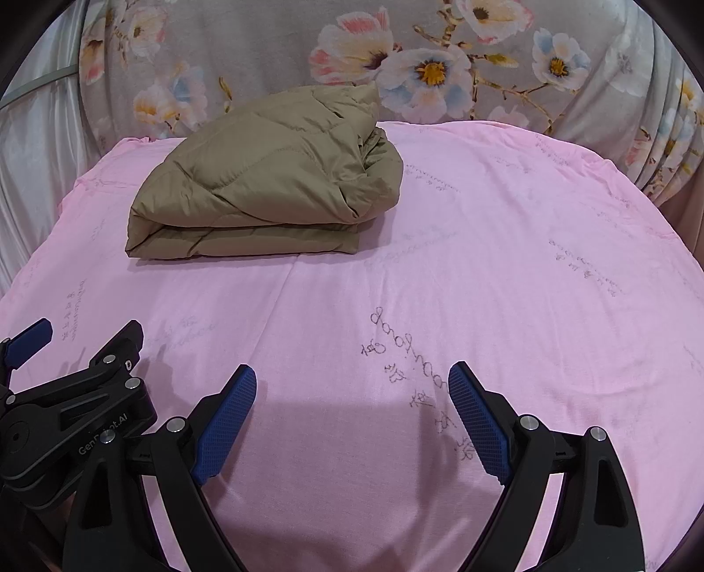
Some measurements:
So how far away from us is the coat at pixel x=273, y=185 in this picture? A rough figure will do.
about 17 cm
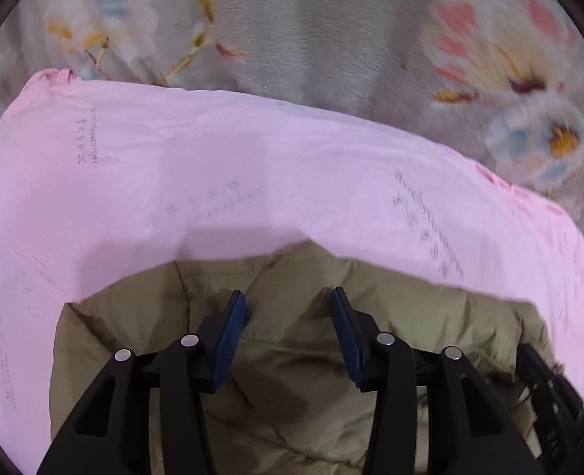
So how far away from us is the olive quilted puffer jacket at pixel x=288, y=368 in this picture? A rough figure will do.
about 11 cm
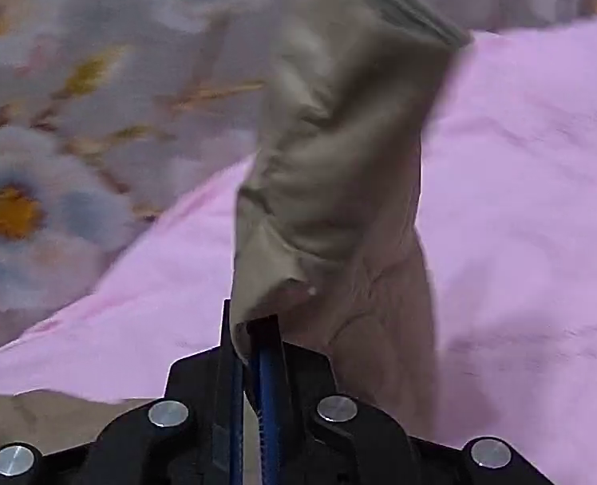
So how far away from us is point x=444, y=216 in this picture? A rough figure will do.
about 38 cm
